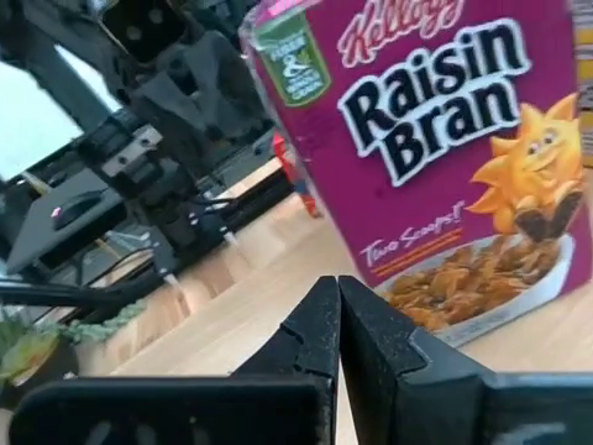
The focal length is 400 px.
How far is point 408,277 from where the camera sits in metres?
0.13

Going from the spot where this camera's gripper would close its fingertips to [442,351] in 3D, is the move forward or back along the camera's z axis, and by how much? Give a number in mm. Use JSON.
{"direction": "back", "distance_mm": 44}

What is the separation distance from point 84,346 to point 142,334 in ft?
0.36

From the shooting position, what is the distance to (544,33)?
4.07 inches

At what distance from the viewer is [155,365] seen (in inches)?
8.52

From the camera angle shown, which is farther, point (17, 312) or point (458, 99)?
point (17, 312)

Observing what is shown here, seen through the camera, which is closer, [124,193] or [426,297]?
[426,297]

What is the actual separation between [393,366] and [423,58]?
8.0 cm

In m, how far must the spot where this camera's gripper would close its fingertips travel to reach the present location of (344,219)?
0.02

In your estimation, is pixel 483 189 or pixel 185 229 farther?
pixel 185 229

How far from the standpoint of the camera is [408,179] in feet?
0.39

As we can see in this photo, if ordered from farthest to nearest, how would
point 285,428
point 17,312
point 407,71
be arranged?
point 17,312
point 407,71
point 285,428

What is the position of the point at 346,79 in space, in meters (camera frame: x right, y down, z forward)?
(0.013, -0.038, 0.106)

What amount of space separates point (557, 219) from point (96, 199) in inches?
38.76

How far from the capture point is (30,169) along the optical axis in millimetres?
2644

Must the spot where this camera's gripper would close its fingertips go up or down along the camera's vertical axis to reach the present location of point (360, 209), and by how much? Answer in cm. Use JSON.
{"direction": "up", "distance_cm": 2.2}

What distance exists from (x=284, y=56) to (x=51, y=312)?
61.1 cm

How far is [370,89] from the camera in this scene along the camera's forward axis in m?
0.11

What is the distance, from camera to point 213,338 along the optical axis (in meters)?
0.21

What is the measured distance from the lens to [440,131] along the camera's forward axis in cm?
11.3

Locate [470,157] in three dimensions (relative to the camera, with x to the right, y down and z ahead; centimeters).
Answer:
(5.1, -1.9, 11.7)

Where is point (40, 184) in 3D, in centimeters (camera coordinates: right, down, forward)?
(-162.6, -23.9, 256.0)

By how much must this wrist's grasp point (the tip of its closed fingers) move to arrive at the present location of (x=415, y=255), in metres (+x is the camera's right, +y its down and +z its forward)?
(0.026, -0.008, 0.021)

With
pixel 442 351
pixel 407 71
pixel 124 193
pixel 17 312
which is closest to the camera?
pixel 442 351

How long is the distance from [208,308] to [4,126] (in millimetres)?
2975

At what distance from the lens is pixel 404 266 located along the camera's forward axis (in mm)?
131

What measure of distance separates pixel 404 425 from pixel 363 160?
0.07 meters
